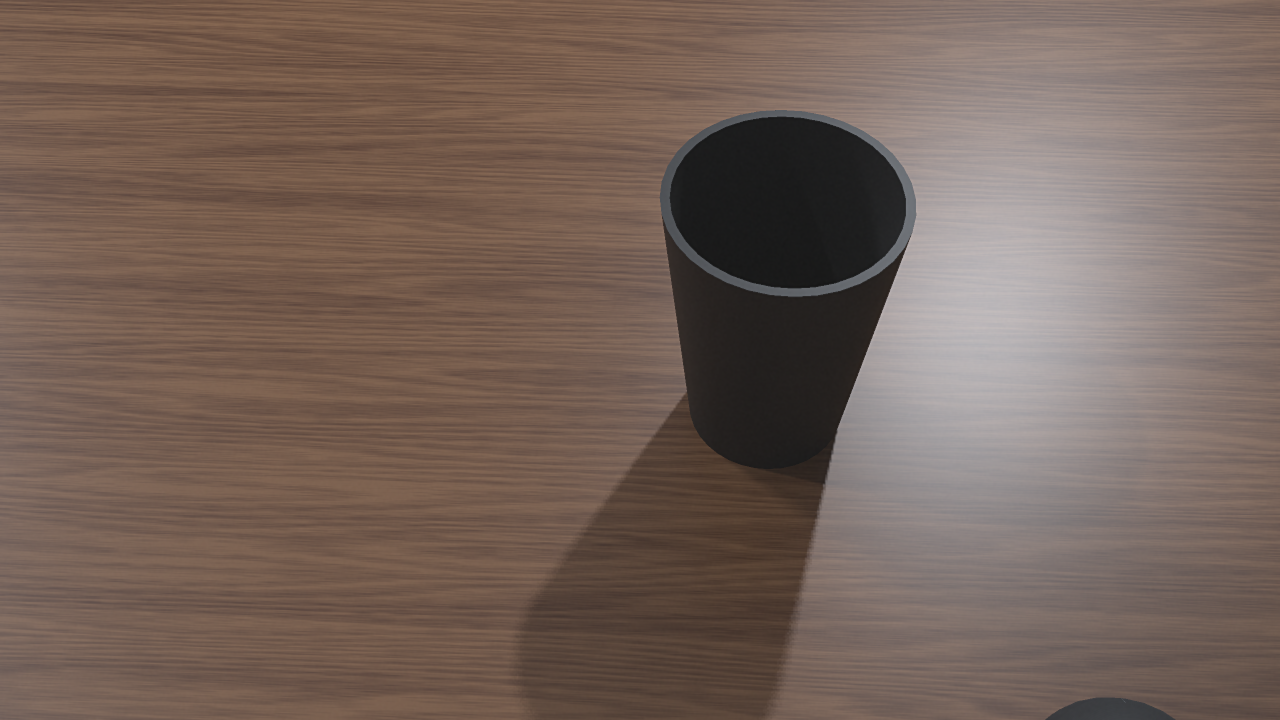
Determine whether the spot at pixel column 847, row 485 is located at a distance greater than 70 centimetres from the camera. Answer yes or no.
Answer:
No.
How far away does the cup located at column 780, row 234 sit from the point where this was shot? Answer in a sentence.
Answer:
It's roughly 51.5 centimetres from the lens.
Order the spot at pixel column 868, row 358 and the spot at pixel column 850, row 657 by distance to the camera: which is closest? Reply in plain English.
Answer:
The spot at pixel column 850, row 657, by the look of it.
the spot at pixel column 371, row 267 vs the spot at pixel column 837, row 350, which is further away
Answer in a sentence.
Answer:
The spot at pixel column 371, row 267 is the more distant one.
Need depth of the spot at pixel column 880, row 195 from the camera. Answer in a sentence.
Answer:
The camera is 47.8 centimetres from the spot at pixel column 880, row 195.
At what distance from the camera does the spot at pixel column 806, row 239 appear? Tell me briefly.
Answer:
Depth: 51.4 centimetres.
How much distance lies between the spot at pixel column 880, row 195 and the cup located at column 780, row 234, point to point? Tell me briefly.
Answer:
Close to 4.8 centimetres.
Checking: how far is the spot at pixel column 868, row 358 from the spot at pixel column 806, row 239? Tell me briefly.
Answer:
approx 6.4 centimetres
